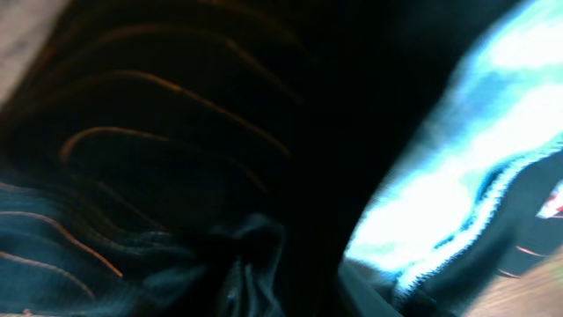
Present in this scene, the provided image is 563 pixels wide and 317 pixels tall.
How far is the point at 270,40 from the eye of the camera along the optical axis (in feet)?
0.283

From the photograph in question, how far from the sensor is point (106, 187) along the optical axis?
0.315 feet

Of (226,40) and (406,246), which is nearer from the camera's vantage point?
(226,40)

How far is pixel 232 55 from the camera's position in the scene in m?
0.086

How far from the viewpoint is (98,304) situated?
118 mm

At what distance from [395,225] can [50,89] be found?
145mm

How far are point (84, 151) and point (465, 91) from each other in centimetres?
13.6

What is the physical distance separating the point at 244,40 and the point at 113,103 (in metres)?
0.044

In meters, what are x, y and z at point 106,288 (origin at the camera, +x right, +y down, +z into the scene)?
(-0.071, 0.052, 0.114)

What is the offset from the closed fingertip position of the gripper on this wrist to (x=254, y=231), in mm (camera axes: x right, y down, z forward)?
(-10, -6, 16)

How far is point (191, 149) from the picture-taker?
95 millimetres

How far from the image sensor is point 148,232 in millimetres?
105

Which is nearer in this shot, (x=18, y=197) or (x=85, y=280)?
(x=18, y=197)

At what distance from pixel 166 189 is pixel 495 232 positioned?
176 millimetres

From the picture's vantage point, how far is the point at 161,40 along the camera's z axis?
80 millimetres

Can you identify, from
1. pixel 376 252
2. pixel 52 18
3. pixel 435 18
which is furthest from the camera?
pixel 376 252

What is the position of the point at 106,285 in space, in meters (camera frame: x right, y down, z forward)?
(-0.071, 0.051, 0.114)

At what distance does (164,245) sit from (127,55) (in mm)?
68

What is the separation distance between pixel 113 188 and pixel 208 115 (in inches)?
1.64

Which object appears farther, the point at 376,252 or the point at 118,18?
the point at 376,252

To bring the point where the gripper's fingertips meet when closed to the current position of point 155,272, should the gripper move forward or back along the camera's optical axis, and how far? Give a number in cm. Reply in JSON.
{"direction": "forward", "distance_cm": 1.8}

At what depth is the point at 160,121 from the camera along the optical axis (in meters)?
0.090

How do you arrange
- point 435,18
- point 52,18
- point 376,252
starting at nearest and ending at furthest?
point 52,18
point 435,18
point 376,252

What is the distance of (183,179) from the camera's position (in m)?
0.100

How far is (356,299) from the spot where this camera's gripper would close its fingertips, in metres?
0.039

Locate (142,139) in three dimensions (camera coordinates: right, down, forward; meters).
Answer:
(-0.045, -0.006, 0.091)

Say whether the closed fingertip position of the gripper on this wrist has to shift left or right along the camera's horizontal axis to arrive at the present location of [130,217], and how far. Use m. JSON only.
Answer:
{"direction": "left", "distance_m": 0.053}
